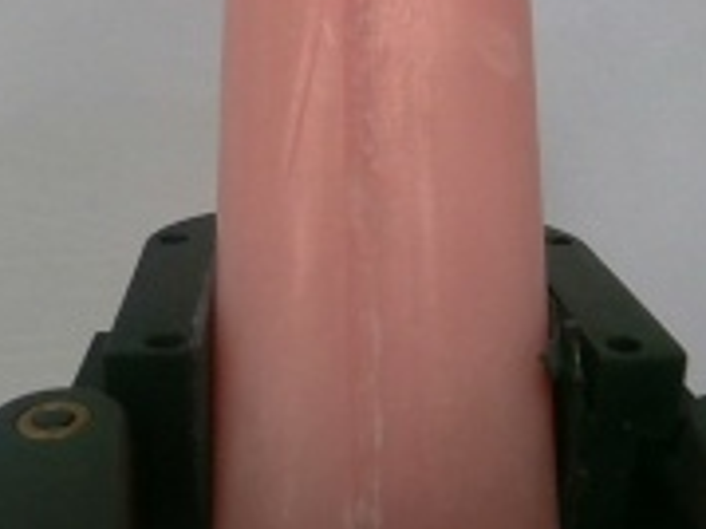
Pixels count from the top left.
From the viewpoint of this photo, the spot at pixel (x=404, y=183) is 6.7 cm away.
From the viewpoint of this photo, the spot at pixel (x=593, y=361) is 7.2 cm away.
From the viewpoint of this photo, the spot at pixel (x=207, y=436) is 7.4 cm away.
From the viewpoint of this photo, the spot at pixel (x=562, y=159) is 14.0 cm away.
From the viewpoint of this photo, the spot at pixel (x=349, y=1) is 7.0 cm away.
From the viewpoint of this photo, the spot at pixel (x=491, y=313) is 6.7 cm away.
